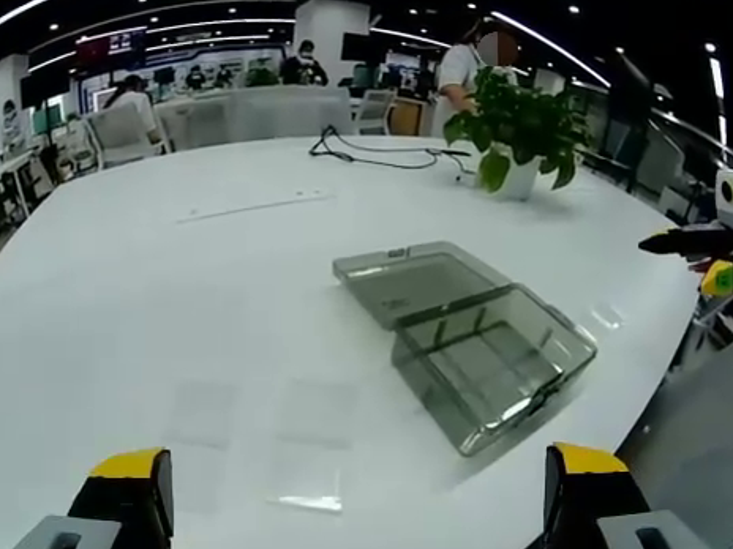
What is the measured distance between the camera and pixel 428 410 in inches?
9.39

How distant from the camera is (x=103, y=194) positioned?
1.964ft

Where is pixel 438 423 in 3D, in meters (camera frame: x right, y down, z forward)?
(0.056, 0.112, 0.231)

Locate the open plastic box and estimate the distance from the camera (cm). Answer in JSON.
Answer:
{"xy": [492, 357], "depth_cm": 29.4}

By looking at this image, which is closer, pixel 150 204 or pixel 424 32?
pixel 150 204

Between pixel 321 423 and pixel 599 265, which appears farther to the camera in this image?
pixel 599 265

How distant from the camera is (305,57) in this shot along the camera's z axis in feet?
10.975

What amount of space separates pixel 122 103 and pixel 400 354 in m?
2.017

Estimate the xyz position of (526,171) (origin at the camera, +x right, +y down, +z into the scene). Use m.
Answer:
(0.371, -0.247, 0.688)

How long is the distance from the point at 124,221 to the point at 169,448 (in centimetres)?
46.7

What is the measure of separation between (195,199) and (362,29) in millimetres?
5583

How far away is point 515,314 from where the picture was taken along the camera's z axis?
1.073 feet

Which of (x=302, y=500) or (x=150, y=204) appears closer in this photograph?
(x=302, y=500)

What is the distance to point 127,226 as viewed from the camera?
1.512ft

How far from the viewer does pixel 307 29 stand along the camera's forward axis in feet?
14.474

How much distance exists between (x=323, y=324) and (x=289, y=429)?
117mm

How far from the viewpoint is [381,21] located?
4.399 meters

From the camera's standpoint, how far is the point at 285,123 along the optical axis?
1.115 m

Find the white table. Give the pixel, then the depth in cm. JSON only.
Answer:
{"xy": [81, 338], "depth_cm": 24.9}
